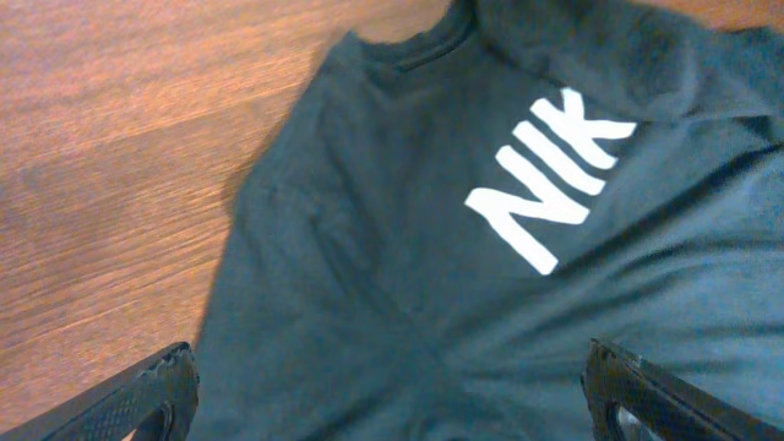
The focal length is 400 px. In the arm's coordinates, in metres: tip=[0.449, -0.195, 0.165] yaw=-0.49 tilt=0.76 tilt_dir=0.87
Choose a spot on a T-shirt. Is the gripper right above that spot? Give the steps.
T-shirt: at (510, 197)
Spot straight below the gripper: (341, 346)
Offset right in the picture ≈ 0.124 m
Offset up in the picture ≈ 0.108 m
Picture right, in the arm's axes = (cos(yaw), sin(yaw)) = (cos(-0.49), sin(-0.49)) = (0.882, -0.471)
Picture up, in the arm's axes = (-sin(yaw), cos(yaw)) = (0.471, 0.882)
Move = offset right × picture right + offset up × picture up = 0.124 × (0.882, -0.471) + 0.108 × (0.471, 0.882) = (0.160, 0.037) m
New position = tip + move = (0.449, -0.195) + (0.160, 0.037) = (0.609, -0.158) m
Length of the move = √(0.160² + 0.037²) = 0.164 m
Lined up (within 0.02 m)? 0.164 ≥ 0.02, so no
